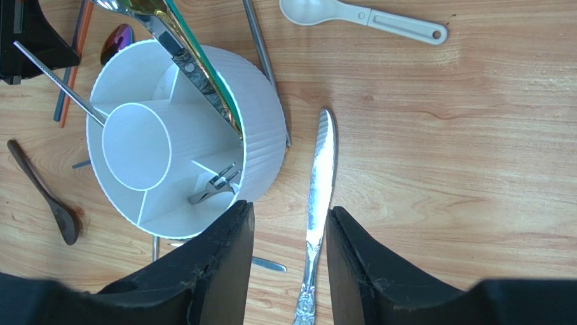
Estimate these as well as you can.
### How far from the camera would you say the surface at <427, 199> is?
328 millimeters

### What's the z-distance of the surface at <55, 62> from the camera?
412 millimeters

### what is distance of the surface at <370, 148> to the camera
340 millimeters

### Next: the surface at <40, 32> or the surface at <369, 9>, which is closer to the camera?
the surface at <369, 9>

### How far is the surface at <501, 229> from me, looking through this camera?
310 millimeters

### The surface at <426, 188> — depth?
326 millimeters

